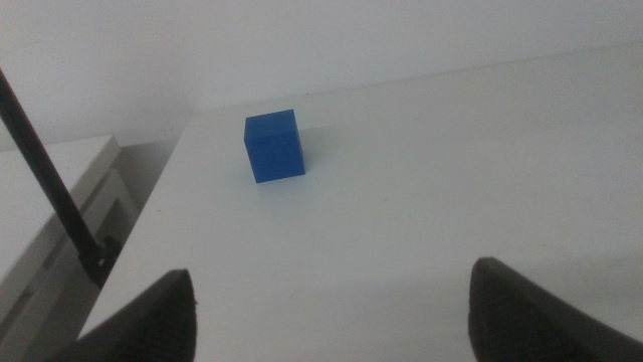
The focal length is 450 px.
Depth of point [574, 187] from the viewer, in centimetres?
It's about 36.5cm away.

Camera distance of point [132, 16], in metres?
The depth is 0.569m.

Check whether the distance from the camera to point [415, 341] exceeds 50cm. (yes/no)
No

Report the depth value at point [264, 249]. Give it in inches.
Maybe 14.3in.

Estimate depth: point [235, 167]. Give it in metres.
Close to 0.491m.

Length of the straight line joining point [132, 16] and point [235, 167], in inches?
Around 9.9in.

